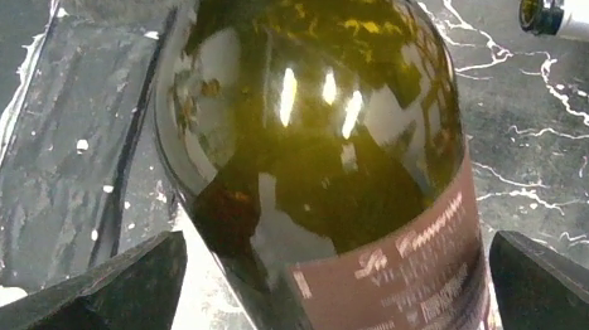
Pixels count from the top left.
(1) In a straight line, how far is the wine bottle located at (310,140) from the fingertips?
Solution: 5.1 cm
